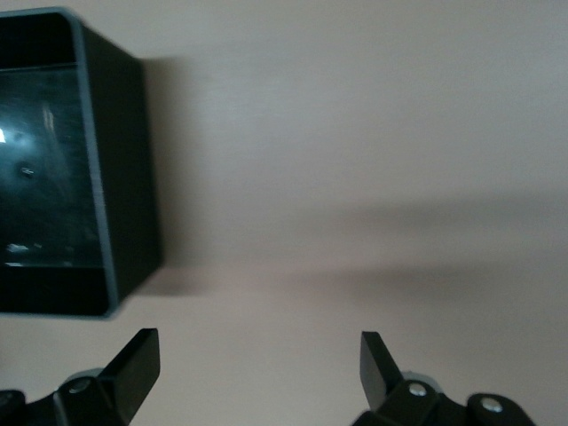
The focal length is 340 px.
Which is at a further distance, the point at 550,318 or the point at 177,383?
the point at 177,383

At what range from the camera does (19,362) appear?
1.447 ft

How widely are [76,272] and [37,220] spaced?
81 millimetres

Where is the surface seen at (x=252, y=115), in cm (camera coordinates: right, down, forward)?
(-3.4, -9.8, 34.3)

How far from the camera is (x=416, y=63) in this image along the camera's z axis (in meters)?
0.31

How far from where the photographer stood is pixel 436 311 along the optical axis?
1.142 ft

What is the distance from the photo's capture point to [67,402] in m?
0.10

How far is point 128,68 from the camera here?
32.2cm

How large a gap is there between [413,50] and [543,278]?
0.25m

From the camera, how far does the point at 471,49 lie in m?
0.30

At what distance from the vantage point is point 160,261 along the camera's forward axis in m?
0.38

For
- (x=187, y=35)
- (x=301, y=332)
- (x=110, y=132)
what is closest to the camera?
(x=110, y=132)

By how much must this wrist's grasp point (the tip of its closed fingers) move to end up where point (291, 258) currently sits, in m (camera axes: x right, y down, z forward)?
(0.016, -0.013, 0.198)

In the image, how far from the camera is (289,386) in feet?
1.27

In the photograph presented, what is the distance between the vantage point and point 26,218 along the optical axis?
0.40m

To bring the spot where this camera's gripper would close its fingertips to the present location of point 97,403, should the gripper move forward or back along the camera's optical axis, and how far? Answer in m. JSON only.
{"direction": "back", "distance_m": 0.064}

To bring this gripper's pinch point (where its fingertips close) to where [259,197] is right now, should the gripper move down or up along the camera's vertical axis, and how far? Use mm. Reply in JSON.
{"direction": "up", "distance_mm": 77}

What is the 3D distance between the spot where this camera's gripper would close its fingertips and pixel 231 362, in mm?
261

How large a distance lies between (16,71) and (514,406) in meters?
0.49

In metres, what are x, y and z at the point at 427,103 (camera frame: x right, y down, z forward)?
(0.131, -0.103, 0.316)

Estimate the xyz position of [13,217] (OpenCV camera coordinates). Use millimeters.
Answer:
(-321, 4, 401)

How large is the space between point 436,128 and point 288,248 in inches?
7.24

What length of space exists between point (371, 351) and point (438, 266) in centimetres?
24.3

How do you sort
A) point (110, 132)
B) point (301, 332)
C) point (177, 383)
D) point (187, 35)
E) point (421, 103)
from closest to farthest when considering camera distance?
point (110, 132) < point (421, 103) < point (187, 35) < point (301, 332) < point (177, 383)

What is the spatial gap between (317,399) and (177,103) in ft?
1.17

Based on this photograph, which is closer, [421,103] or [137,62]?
[421,103]

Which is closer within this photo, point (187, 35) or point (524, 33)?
point (524, 33)
